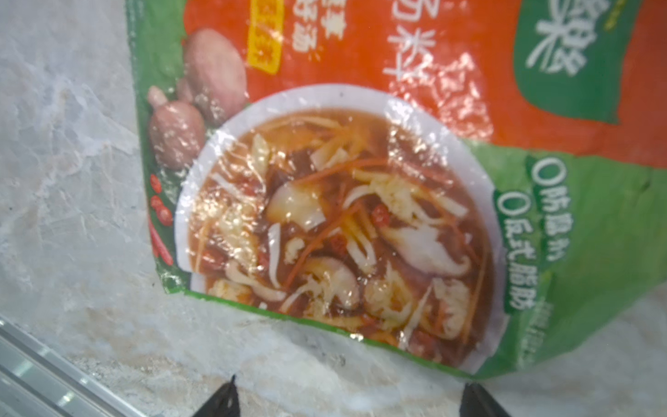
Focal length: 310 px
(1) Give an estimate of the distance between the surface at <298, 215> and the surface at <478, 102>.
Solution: 0.050 m
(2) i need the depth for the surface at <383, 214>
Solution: 0.078 m
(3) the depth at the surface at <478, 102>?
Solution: 0.064 m
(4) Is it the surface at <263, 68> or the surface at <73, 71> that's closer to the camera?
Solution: the surface at <263, 68>
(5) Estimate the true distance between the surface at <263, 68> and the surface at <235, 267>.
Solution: 0.053 m
